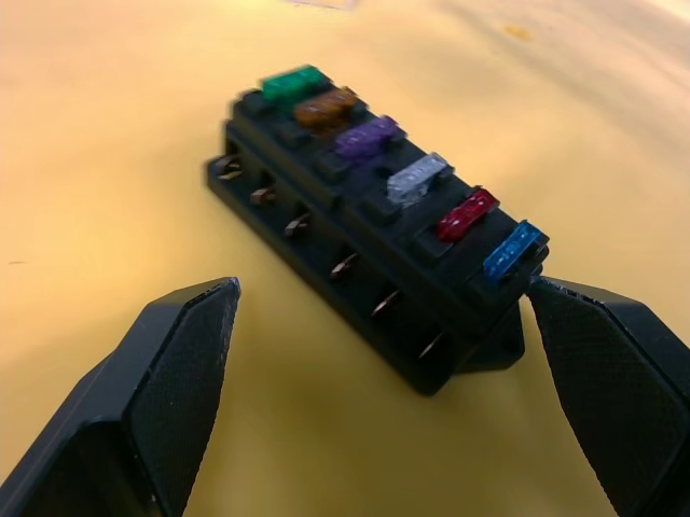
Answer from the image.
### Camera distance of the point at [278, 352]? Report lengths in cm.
Approximately 11.0 cm.

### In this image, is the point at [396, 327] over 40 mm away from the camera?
Yes.

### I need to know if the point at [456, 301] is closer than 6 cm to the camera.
No.

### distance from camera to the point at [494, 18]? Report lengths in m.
Approximately 0.258 m.

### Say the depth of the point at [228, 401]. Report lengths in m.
Approximately 0.096 m.

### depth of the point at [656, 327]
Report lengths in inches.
Approximately 2.8 in.

